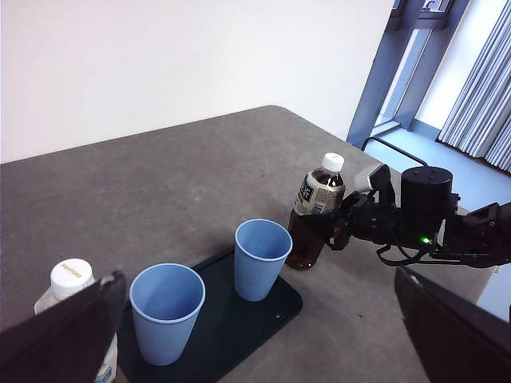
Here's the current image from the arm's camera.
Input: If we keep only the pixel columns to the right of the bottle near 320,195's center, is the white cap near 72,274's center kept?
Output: no
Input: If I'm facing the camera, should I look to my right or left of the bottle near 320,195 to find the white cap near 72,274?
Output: right
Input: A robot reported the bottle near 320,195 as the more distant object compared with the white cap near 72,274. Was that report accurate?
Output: yes
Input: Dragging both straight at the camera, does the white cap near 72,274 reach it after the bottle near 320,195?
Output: no
